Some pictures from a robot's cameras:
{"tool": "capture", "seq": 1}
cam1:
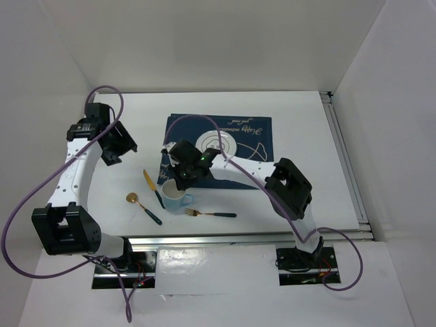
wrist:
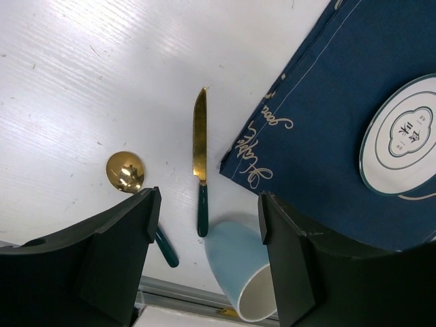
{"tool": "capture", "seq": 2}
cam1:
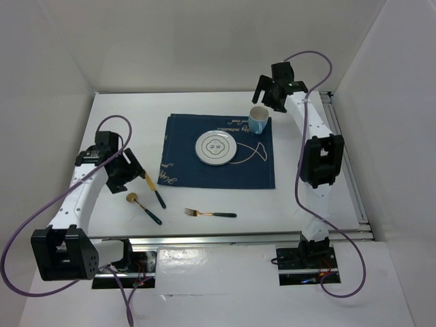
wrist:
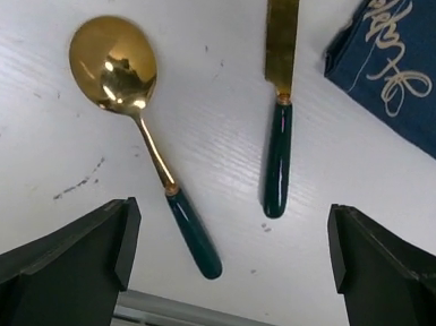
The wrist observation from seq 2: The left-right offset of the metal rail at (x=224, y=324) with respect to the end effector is 1.3 centimetres left.
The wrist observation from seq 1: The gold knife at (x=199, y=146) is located 17.3 centimetres from the end effector's fingertips.
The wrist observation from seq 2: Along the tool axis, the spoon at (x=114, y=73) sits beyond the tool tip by 9.3 centimetres.
